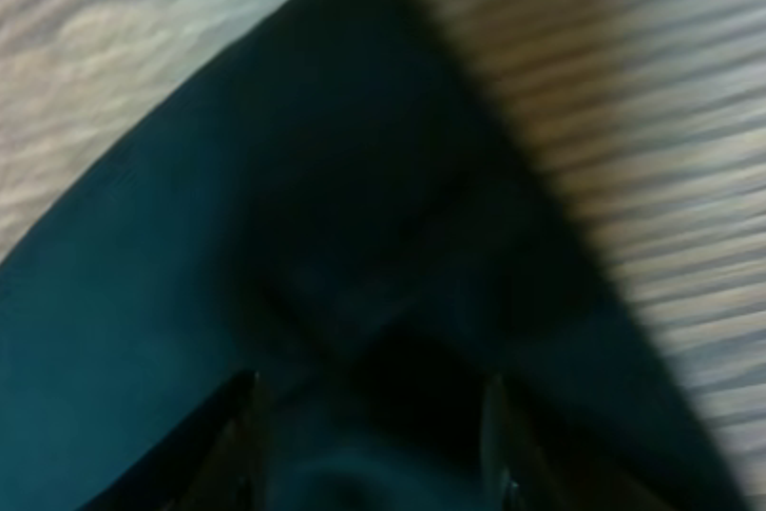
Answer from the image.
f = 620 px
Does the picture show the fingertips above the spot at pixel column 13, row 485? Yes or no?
Yes.
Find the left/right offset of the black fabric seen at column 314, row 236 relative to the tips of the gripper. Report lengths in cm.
left by 1.0
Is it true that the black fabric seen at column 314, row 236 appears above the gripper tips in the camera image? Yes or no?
Yes.
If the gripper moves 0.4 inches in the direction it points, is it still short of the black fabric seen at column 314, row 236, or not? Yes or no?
Yes.
